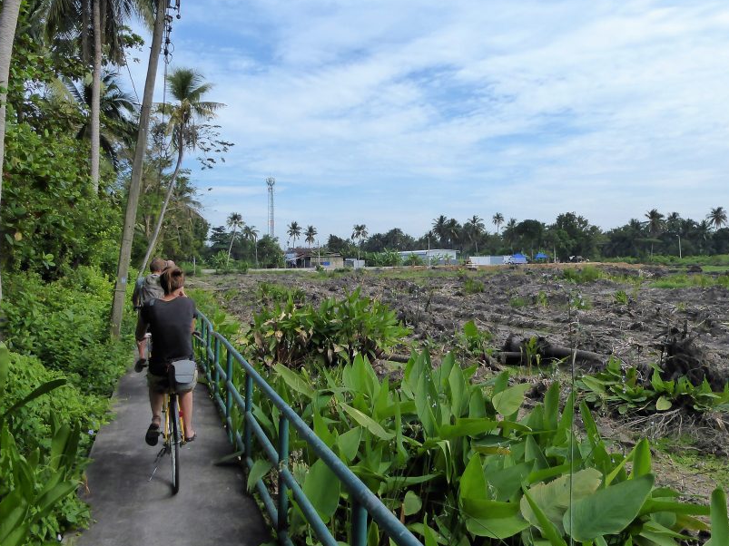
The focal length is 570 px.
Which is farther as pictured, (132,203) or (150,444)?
(132,203)

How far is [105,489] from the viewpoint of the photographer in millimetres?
4029

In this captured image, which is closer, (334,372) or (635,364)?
(334,372)

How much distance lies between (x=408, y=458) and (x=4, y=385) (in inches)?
103

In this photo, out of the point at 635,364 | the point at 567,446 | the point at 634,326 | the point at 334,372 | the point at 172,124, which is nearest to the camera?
the point at 567,446

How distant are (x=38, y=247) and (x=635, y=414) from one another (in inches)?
312

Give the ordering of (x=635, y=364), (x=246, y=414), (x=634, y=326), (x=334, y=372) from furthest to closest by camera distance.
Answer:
(x=634, y=326) → (x=635, y=364) → (x=334, y=372) → (x=246, y=414)

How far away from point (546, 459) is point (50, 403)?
134 inches

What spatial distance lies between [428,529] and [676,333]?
25.3 feet

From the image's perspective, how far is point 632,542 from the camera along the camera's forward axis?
273 centimetres

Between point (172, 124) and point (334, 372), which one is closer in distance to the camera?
point (334, 372)

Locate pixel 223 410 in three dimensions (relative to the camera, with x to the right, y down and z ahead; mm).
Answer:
(-1366, 1326, 5548)

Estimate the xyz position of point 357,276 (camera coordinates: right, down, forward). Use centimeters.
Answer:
(-62, 22, 4449)

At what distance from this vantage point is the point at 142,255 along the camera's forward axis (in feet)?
96.8

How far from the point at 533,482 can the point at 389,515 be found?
1423 millimetres

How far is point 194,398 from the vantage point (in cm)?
647

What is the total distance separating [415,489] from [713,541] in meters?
1.53

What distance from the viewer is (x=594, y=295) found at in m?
22.5

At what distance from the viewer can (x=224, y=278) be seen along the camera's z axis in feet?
149

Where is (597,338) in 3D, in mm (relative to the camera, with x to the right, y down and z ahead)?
(4378, 1228, 11132)

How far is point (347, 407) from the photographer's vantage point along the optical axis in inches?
136

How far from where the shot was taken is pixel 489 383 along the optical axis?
4.72 meters

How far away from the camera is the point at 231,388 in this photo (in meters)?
4.93
